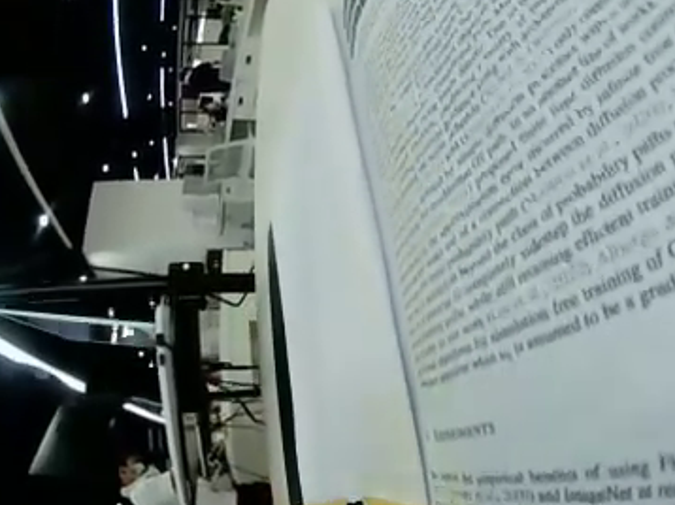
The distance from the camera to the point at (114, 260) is 410.9 centimetres.
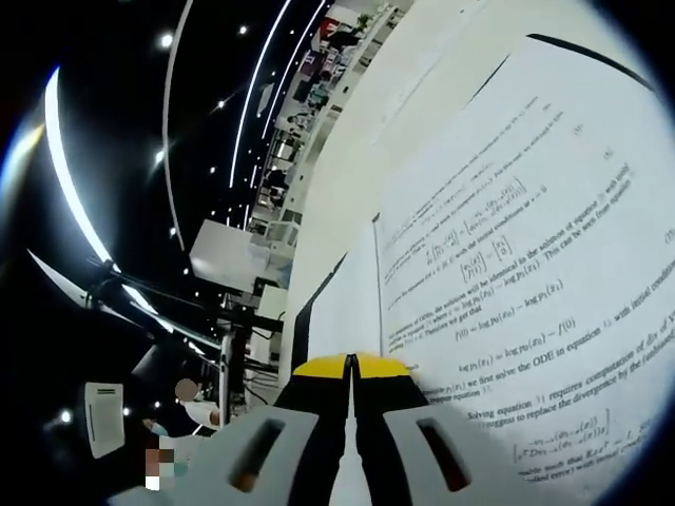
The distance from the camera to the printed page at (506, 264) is 6.3 centimetres.
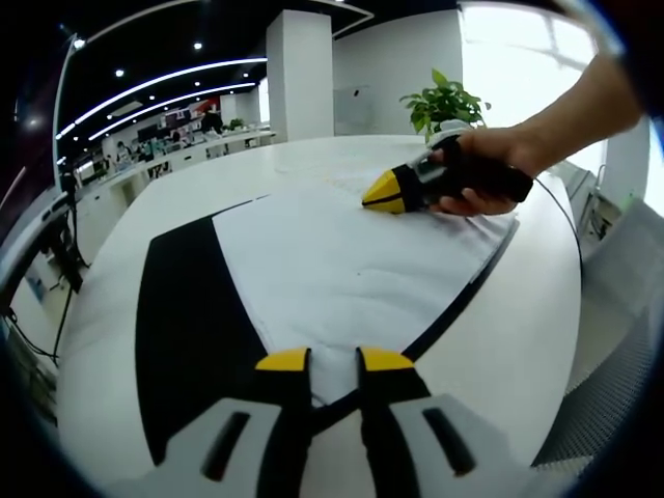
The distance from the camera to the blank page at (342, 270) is 18.2 centimetres.
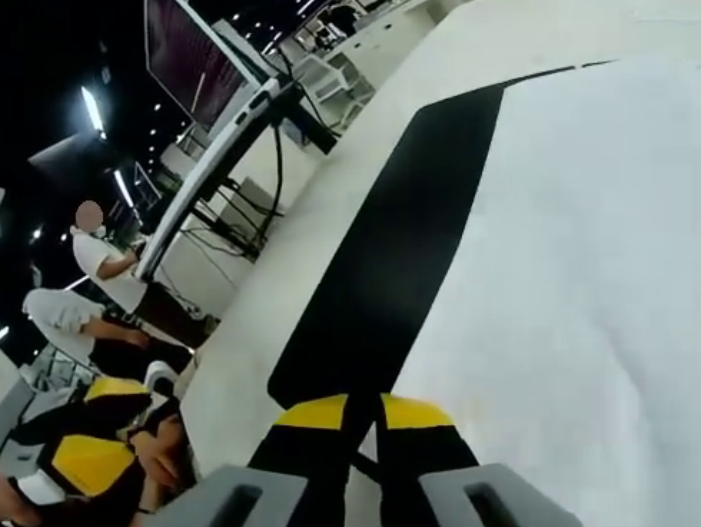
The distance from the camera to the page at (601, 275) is 8.8 centimetres.
